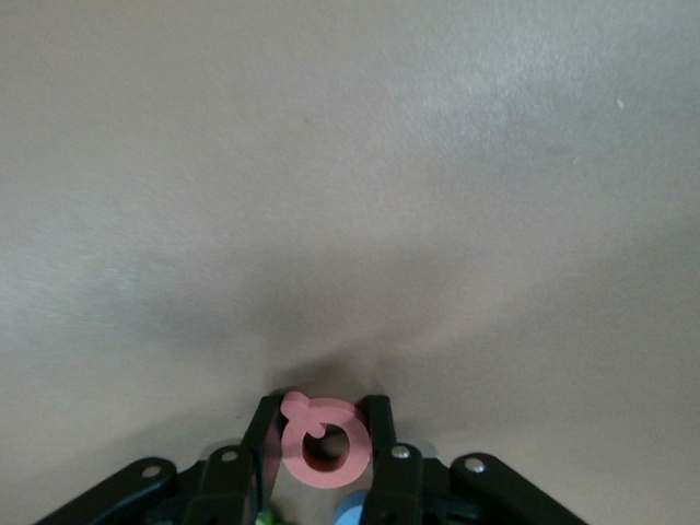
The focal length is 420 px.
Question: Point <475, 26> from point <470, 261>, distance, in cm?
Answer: 7.8 cm

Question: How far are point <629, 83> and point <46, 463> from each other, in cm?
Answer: 25.6 cm

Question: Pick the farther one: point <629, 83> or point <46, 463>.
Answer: point <46, 463>

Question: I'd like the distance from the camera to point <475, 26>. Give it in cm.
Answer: 13.8 cm

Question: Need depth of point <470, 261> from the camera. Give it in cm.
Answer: 14.9 cm

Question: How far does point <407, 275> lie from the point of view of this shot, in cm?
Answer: 15.0 cm

